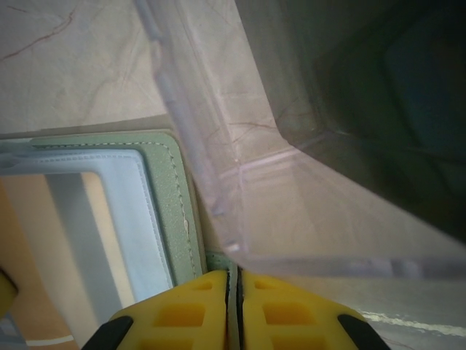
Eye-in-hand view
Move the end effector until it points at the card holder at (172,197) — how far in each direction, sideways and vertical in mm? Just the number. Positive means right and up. -18, 30
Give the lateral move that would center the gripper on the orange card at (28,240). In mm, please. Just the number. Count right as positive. -76
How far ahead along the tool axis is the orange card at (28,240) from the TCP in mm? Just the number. 16
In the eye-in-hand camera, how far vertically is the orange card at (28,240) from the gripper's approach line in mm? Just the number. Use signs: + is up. 4
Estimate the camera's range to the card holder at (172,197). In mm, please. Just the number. 84
